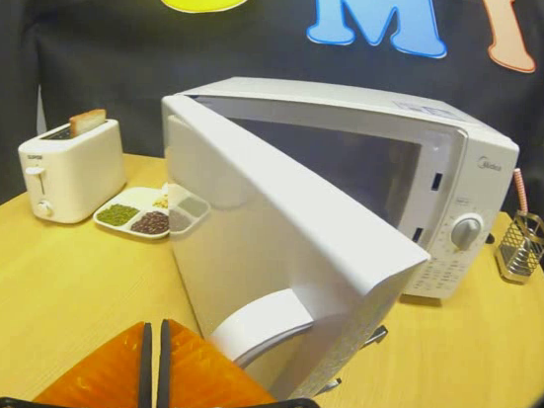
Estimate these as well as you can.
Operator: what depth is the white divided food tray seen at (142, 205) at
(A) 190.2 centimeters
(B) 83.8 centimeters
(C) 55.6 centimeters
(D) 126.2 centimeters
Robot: C
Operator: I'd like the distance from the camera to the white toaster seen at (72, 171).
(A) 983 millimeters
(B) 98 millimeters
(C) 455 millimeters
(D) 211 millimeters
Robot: C
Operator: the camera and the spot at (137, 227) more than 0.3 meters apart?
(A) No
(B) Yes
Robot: B
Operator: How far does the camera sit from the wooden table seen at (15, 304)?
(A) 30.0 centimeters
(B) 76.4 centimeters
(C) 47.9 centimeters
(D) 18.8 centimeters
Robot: A
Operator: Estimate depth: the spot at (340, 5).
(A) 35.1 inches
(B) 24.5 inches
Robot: B
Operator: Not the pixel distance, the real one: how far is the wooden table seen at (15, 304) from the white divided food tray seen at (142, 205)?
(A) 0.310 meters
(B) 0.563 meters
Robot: A
